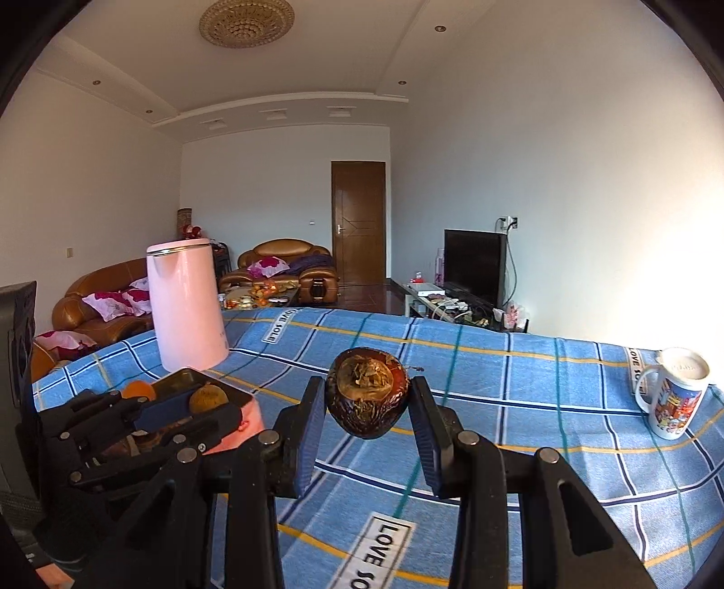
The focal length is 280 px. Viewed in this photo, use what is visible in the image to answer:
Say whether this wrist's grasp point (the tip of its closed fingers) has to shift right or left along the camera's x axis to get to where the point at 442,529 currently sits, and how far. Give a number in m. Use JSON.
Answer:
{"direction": "right", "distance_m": 0.059}

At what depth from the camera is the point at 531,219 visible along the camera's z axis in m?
1.33

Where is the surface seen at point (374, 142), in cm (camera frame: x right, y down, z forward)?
(15.5, -277.9, 394.2)

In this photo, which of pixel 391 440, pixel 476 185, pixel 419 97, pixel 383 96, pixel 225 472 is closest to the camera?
pixel 225 472

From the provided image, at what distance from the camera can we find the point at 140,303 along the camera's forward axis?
1.90 metres

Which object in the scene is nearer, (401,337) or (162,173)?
(401,337)

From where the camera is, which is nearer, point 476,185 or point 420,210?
point 476,185

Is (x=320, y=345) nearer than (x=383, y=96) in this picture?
Yes

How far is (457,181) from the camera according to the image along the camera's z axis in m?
2.12

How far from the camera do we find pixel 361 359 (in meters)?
0.12

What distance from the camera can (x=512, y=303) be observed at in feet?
5.13

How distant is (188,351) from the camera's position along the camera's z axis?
0.39 metres

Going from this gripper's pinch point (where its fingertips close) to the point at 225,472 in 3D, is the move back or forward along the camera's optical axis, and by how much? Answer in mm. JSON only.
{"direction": "back", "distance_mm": 66}

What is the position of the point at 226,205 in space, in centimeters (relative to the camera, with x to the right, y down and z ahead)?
(-220.9, -168.9, 378.0)

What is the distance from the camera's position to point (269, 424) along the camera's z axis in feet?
0.95

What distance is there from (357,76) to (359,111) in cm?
86.5

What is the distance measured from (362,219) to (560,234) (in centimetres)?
354.6

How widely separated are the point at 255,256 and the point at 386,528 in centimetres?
394.8

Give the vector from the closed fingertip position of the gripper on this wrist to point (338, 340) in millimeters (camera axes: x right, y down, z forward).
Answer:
(-45, 9, 315)

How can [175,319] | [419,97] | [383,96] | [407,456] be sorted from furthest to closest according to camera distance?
[383,96] → [419,97] → [175,319] → [407,456]

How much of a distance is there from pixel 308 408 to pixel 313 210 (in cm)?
438.6

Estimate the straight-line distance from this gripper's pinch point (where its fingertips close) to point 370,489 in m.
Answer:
0.14

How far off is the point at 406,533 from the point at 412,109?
387.0cm

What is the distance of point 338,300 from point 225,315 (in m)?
3.16

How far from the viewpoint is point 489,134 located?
1.53 m

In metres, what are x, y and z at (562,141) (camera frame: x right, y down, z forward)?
(0.995, -0.861, 0.933)

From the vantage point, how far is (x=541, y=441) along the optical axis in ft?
0.77
